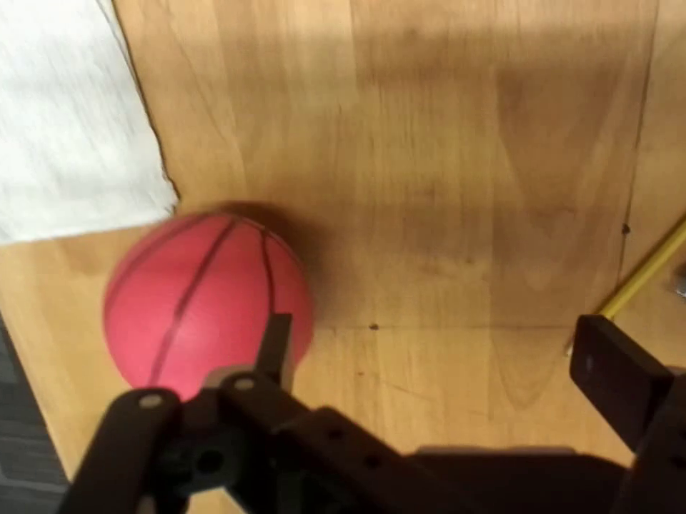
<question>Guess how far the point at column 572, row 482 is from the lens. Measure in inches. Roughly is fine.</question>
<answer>The distance between the lens and the point at column 572, row 482 is 3 in.</answer>
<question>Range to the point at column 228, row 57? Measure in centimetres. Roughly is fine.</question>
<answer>The camera sees the point at column 228, row 57 at a depth of 30 cm.</answer>
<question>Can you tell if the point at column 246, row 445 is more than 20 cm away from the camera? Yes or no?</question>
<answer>no</answer>
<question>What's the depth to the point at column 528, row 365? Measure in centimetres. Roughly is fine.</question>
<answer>Along the camera's viewing axis, the point at column 528, row 365 is 36 cm out.</answer>
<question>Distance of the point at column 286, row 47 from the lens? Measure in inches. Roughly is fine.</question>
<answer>The point at column 286, row 47 is at a depth of 12 in.</answer>
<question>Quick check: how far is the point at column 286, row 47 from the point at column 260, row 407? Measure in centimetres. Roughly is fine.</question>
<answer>The Euclidean distance from the point at column 286, row 47 to the point at column 260, row 407 measures 24 cm.</answer>
